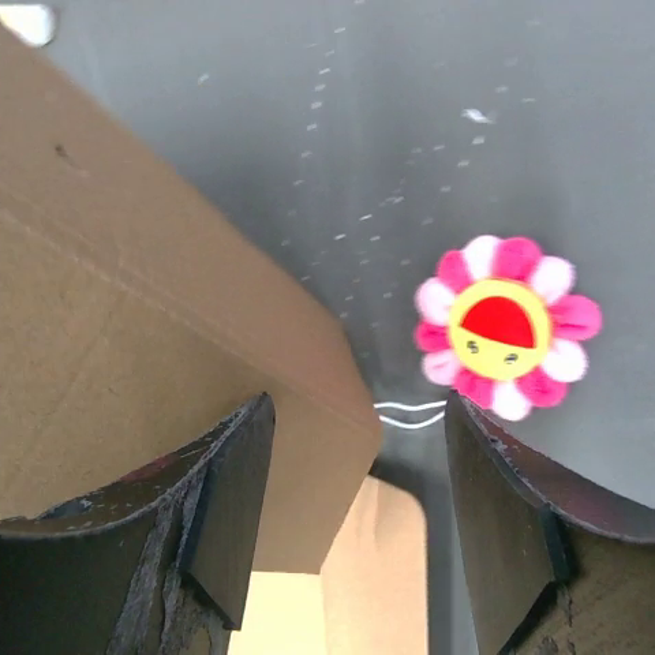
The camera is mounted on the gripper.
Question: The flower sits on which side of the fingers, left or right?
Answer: Right.

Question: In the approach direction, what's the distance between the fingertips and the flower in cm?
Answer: 5.1 centimetres.

